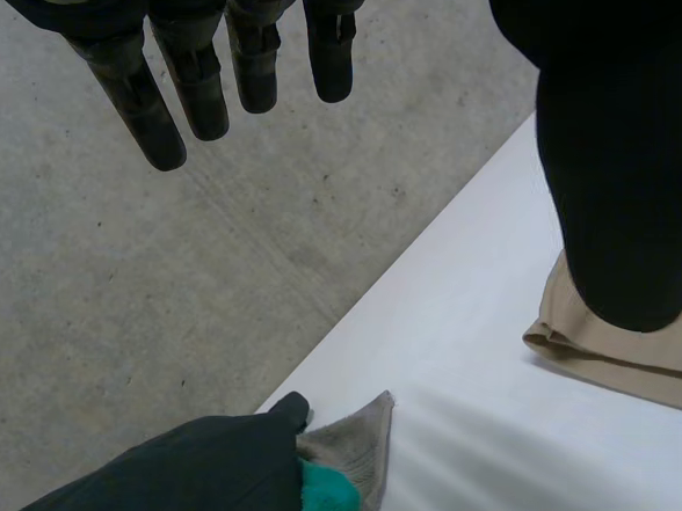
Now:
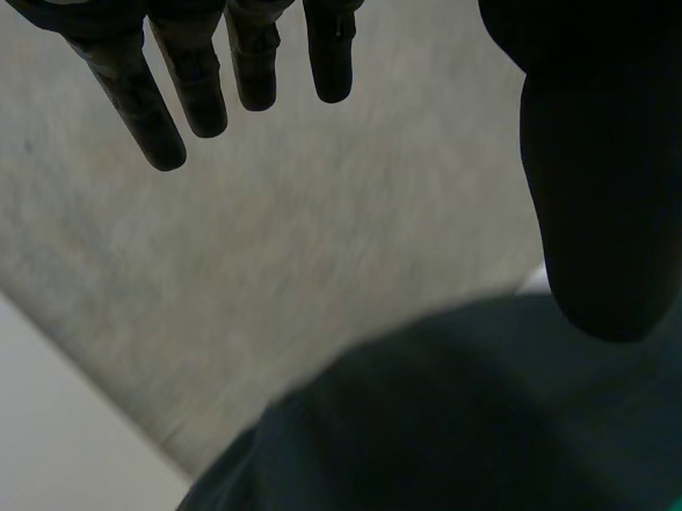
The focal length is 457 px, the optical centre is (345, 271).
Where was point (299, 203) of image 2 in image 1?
[60, 339]
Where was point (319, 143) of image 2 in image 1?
[76, 282]
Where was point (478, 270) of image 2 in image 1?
[244, 375]
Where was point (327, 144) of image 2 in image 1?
[84, 282]
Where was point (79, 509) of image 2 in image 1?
out of view
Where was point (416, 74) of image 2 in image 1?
[167, 214]
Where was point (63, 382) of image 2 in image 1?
out of view
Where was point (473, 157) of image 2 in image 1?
[228, 278]
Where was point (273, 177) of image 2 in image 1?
[29, 319]
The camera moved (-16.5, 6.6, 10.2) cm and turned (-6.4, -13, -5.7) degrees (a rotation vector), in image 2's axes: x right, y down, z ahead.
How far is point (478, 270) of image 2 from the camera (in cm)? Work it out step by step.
Same point in image 1: (244, 375)
Lens distortion: small
Corrected for the turn = (244, 375) rotated by (6.4, 13, 5.7) degrees = (343, 315)
Parallax in x = 343 - 478 = -135 px
Pixels from centre = 343 - 345 = -2 px
Depth = (focal length * move right - pixels from centre * move ahead) / parallax = (457 * (-16.5) - (-2) * 10.2) / (-135) = (-7540.5 - (-20.4)) / (-135) = -7520.1 / (-135) = 55.7 cm
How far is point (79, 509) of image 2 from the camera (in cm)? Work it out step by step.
Same point in image 1: out of view, so can't triangulate
Depth by eye: about 35.9 cm
